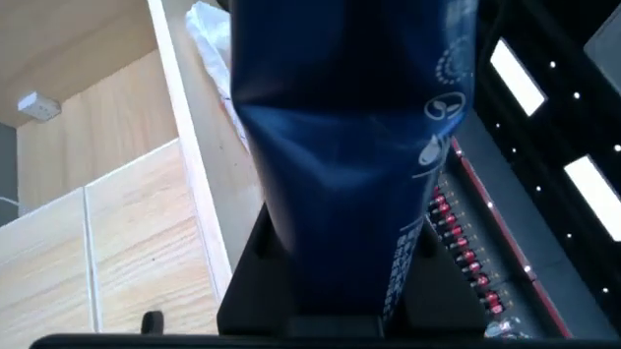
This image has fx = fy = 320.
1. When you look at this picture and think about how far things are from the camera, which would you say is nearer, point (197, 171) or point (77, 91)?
Point (197, 171)
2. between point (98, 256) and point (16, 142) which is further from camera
Point (16, 142)
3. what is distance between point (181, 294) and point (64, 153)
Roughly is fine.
1.12 metres
